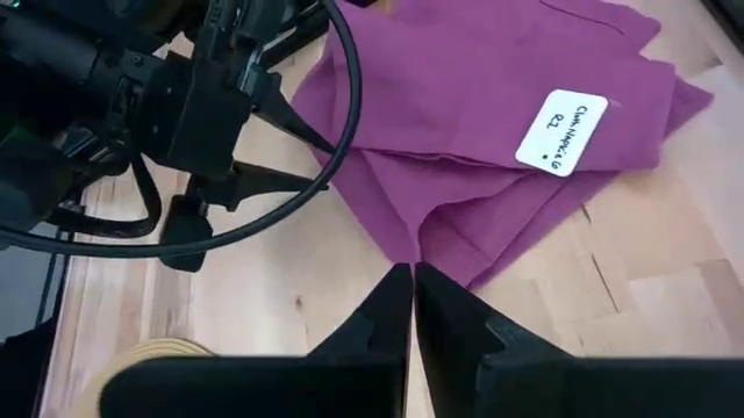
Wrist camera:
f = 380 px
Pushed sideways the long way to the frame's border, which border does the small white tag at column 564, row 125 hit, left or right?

Left

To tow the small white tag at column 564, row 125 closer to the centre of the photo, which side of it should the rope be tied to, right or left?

Left

